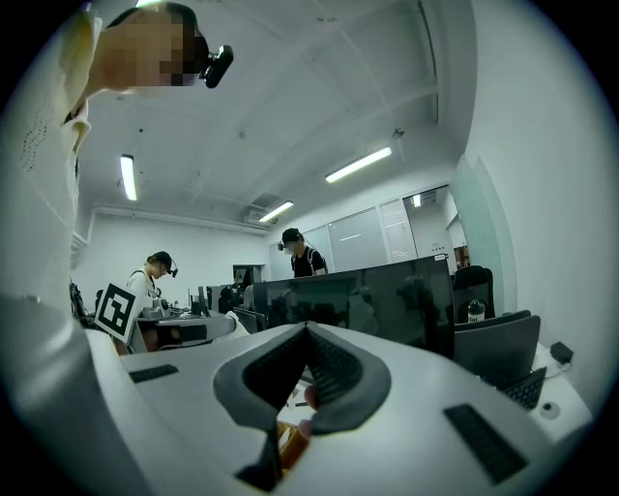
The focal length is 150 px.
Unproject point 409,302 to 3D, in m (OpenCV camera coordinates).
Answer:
(0.227, 0.119, 0.277)

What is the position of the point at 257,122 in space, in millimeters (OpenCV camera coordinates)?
(-781, -1963, 1757)

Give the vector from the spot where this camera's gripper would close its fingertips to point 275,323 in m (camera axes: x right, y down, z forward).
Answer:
(-0.125, 0.239, 0.428)

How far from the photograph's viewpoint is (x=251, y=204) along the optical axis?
3426 millimetres

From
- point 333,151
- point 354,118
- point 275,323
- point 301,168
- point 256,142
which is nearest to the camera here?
point 275,323

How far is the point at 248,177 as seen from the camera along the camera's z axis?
2895 mm

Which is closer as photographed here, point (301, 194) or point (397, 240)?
point (397, 240)

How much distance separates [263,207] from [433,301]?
400.1cm

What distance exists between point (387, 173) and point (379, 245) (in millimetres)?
1418

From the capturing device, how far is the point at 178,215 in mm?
2676

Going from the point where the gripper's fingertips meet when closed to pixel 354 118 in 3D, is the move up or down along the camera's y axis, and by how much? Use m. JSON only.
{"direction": "up", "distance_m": 2.115}

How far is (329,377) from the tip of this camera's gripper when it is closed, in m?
0.047

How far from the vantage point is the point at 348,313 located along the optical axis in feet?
1.193

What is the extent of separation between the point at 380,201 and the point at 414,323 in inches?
109.03

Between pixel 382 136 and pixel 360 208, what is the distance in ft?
4.868

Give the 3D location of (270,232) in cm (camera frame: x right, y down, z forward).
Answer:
(-122.2, -53.3, 456.6)

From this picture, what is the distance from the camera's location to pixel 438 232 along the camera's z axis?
2.019m

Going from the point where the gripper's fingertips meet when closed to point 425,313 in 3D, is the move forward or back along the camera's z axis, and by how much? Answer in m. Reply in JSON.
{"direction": "forward", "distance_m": 0.143}

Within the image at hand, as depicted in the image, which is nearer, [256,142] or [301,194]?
[256,142]

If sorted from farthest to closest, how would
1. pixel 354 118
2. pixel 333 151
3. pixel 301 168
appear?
pixel 301 168, pixel 333 151, pixel 354 118

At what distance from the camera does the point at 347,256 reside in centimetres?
294.5

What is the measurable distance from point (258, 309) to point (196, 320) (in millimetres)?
1221

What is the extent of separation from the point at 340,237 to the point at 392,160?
190.7 cm

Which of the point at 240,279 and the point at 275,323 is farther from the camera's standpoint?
the point at 240,279

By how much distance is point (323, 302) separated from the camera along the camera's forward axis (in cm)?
41.9

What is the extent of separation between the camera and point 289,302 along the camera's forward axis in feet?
1.658

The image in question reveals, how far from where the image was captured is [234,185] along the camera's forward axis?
3.019 meters
